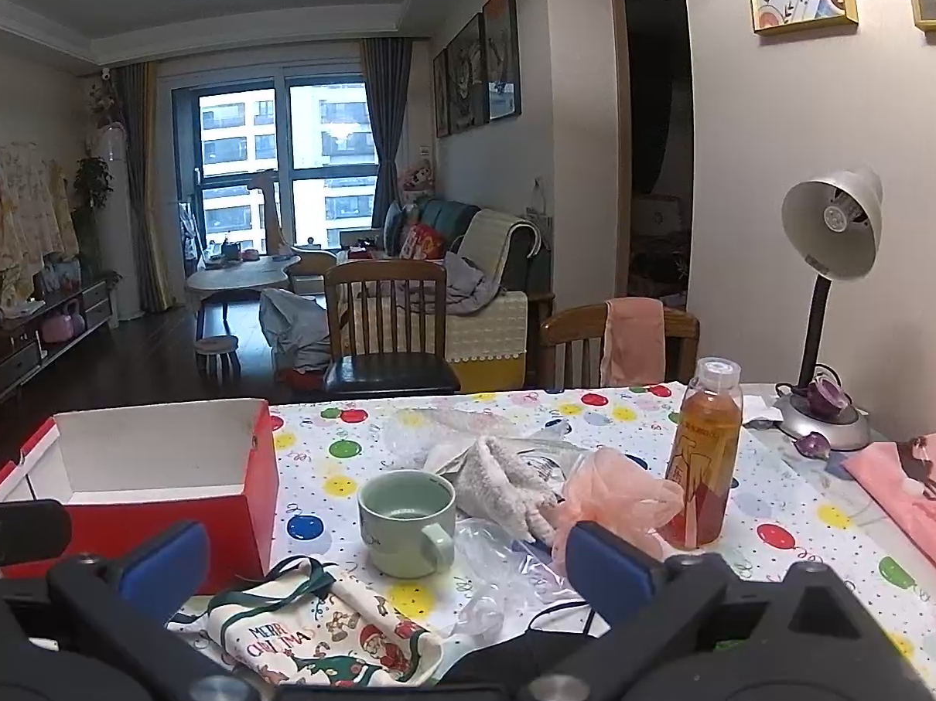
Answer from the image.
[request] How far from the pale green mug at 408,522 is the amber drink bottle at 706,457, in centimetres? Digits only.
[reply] 27.4
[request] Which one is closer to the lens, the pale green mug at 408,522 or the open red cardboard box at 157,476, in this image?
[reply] pale green mug
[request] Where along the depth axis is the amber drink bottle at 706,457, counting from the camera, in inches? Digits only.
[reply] 18.3
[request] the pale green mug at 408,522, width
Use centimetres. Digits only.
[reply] 8.0
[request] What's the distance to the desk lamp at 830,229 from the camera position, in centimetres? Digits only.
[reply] 53.7
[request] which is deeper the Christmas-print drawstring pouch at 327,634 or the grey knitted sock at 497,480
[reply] grey knitted sock
